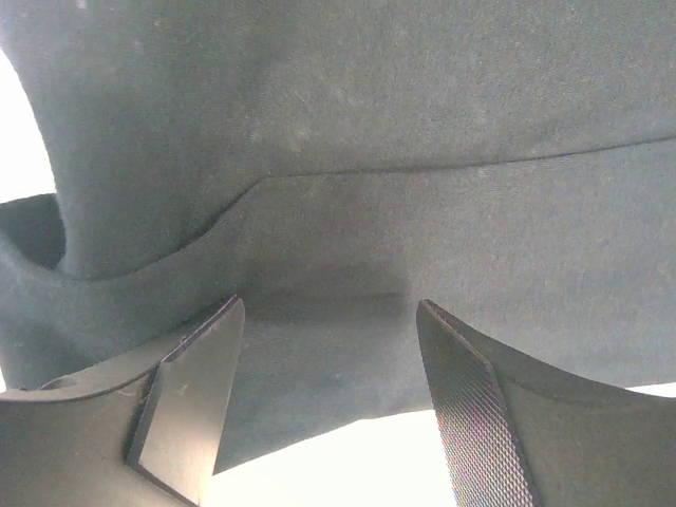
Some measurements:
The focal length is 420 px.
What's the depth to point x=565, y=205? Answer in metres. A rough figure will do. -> Close to 0.16 metres.
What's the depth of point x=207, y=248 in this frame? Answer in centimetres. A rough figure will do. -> The camera is 14 centimetres from point x=207, y=248.
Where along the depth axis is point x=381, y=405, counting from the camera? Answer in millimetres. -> Its depth is about 194 millimetres.
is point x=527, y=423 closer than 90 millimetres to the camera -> yes
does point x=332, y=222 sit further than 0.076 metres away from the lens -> yes
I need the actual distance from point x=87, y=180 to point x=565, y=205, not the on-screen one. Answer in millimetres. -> Best guess: 166 millimetres.
